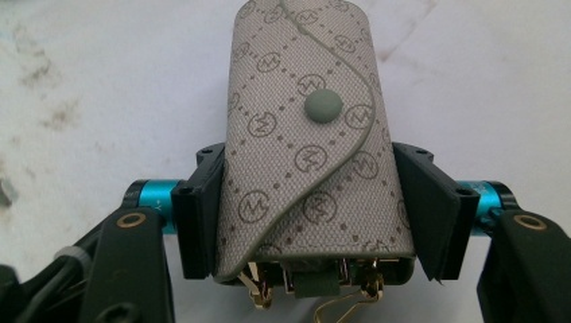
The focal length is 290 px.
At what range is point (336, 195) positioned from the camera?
0.252 ft

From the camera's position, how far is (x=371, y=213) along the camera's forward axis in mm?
76

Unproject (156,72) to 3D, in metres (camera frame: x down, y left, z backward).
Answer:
(-0.050, 0.071, -0.161)

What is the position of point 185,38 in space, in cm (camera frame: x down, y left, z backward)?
(-7.4, 6.0, -17.4)

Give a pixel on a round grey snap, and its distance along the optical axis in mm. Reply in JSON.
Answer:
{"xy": [323, 106], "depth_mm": 78}

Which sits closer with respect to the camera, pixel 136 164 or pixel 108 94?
pixel 136 164

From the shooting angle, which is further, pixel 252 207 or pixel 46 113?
pixel 46 113

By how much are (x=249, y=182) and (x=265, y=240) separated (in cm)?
1.6

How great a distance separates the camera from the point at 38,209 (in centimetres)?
12.3

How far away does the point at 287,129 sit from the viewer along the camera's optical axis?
0.080m

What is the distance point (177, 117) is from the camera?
145 mm

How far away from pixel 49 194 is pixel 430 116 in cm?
17.9

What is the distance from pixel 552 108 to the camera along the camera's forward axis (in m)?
0.146

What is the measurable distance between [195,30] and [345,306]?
16.9 centimetres

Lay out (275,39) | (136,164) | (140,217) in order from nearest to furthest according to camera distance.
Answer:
1. (140,217)
2. (275,39)
3. (136,164)

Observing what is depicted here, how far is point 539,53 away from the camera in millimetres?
165

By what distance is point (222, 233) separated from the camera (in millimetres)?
78

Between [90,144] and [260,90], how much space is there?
3.99 inches

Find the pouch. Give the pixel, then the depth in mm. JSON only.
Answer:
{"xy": [306, 155], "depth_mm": 77}
